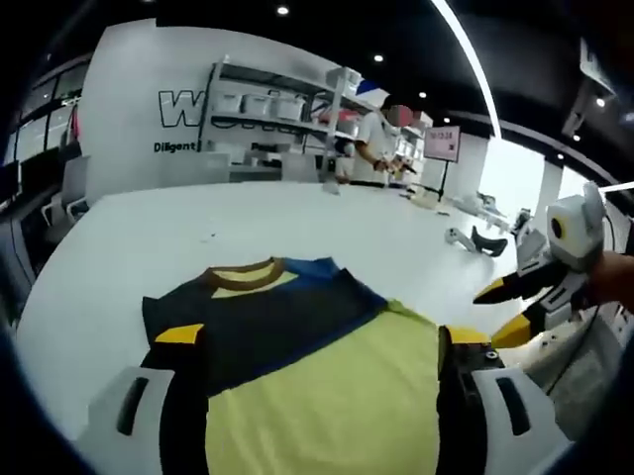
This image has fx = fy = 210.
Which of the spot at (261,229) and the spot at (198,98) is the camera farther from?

spot at (198,98)

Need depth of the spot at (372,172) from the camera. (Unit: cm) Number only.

158.5

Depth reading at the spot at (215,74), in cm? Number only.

133.8

